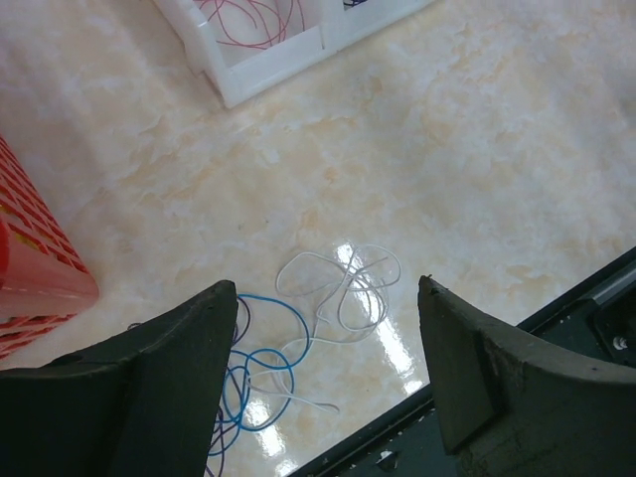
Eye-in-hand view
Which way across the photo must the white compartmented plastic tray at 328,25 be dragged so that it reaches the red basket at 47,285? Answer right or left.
Left

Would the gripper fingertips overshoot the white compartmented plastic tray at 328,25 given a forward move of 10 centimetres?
No

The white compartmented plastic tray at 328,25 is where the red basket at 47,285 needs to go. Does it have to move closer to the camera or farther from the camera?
Farther

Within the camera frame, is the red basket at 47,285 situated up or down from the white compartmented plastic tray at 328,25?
Down

